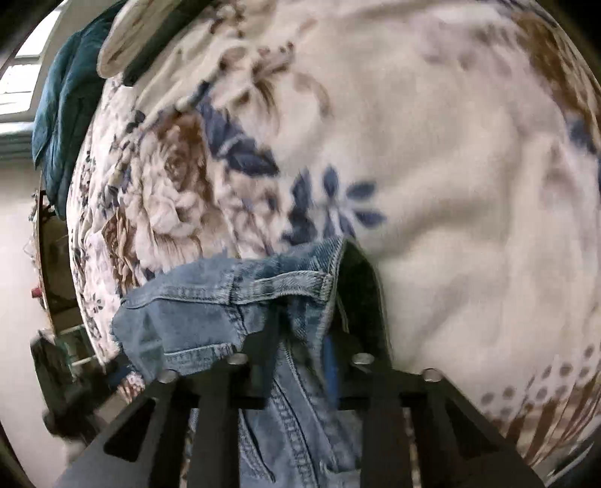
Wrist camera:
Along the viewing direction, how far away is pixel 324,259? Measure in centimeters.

10 centimeters

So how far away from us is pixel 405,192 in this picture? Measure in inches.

3 inches

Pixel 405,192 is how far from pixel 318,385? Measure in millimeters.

102 millimeters

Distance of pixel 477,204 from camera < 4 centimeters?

no

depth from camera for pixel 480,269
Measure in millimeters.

70 millimeters

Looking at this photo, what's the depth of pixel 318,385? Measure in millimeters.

107 millimeters

